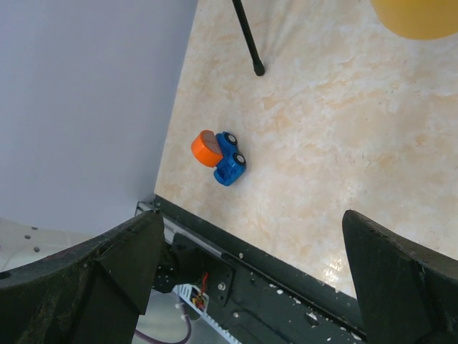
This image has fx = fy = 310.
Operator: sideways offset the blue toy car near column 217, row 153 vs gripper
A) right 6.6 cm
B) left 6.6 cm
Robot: B
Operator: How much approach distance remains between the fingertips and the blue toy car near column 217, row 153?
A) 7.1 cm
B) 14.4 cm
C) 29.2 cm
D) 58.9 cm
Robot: C
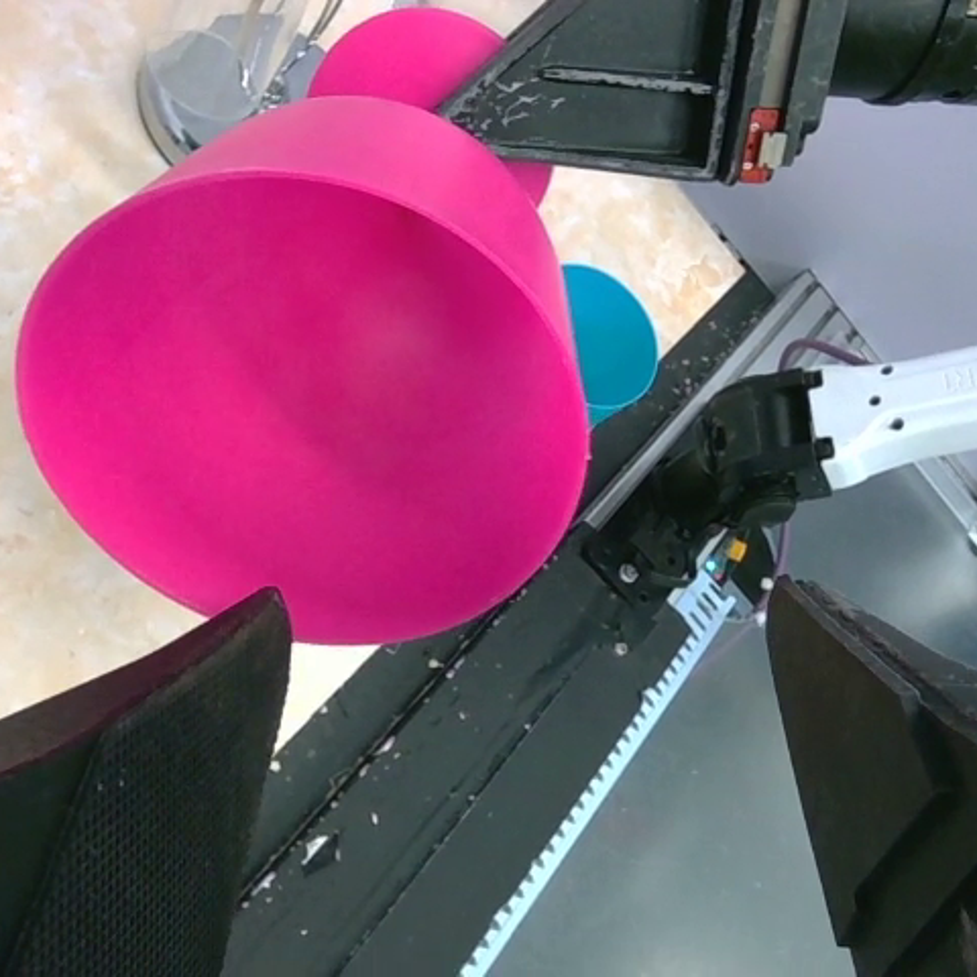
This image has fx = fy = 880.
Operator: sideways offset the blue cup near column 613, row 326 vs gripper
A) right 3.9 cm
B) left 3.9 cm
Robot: A
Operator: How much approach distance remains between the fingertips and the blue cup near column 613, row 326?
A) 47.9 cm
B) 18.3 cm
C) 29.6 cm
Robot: C
